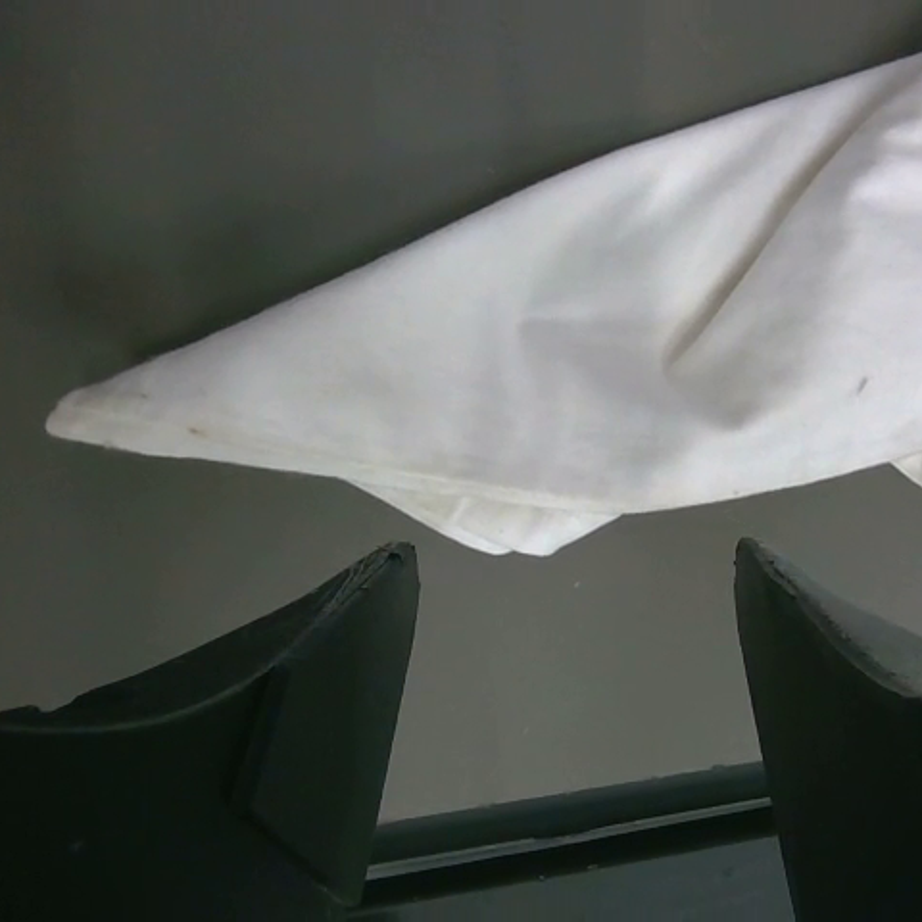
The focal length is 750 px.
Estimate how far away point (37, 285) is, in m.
0.193
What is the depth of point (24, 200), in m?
0.186
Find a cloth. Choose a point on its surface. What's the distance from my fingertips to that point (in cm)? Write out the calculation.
Where the fingertips would meet: pixel (573, 559), depth ≈ 14.9 cm
Cloth: pixel (897, 260), depth ≈ 20.4 cm
Ahead = object depth − fingertip depth = 20.4 − 14.9 = 5.5 cm
Right of the fingertips ≈ 8.9 cm
Down from the fingertips ≈ -7.4 cm
Distance = √(ahead² + right² + down²) = √(5.5² + 8.9² + (-7.4)²) = 12.8 cm
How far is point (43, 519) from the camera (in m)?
0.213
